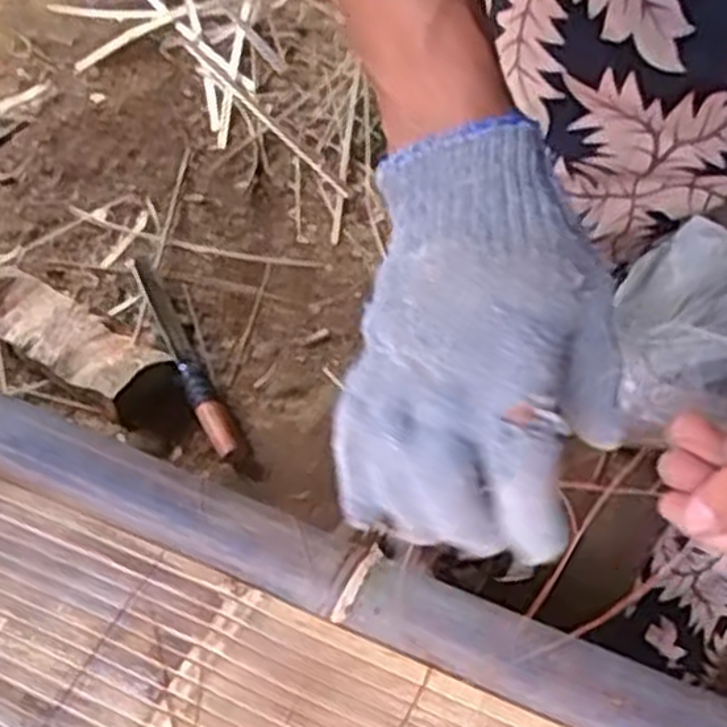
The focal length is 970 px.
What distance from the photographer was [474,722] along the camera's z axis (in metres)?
0.62

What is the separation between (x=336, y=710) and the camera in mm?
622

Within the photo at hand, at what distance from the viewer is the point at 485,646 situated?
645 millimetres

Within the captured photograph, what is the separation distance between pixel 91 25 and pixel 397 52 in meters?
1.38

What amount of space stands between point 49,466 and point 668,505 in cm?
46.8

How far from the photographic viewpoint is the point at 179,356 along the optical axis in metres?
1.21

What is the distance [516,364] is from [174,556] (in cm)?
38.9

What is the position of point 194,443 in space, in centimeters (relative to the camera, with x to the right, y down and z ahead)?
(-20.4, 9.9, 115.5)

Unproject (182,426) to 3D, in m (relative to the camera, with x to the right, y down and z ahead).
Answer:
(-0.227, 0.081, 1.203)

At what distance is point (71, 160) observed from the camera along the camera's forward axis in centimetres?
148.7

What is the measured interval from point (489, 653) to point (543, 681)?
1.55 inches

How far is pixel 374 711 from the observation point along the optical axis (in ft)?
2.04

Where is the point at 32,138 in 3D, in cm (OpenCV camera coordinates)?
(-50.2, -32.9, 150.5)

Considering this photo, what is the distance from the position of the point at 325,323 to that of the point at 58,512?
635 millimetres

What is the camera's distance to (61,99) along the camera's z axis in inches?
61.80

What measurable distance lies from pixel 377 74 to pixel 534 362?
135mm

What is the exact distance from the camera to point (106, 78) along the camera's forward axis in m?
1.60

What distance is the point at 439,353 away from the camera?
39.2 centimetres
